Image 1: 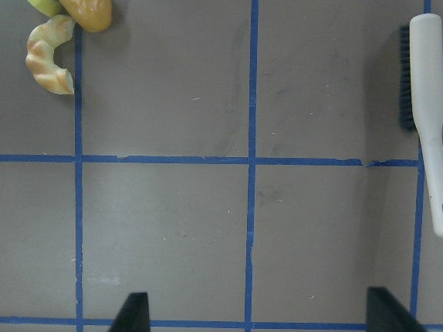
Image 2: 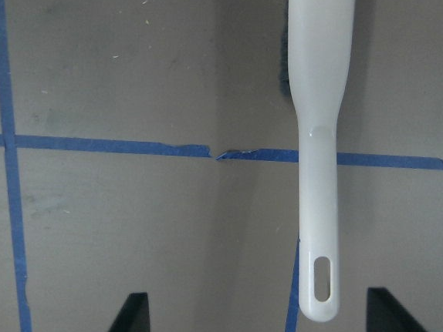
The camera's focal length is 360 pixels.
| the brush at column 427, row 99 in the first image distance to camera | 0.436 metres |
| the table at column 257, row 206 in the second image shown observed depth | 0.294 metres |
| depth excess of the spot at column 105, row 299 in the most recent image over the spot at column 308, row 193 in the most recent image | 0.094 metres |
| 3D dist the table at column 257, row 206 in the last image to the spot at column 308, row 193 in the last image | 0.079 metres |
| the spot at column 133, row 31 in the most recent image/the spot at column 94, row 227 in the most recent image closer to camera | the spot at column 133, row 31 in the most recent image |
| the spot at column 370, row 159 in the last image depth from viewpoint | 0.284 metres |
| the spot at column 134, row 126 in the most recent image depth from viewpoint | 0.275 metres |
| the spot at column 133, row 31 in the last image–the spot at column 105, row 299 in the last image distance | 0.225 metres |
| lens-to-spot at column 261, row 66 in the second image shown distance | 0.264 metres |
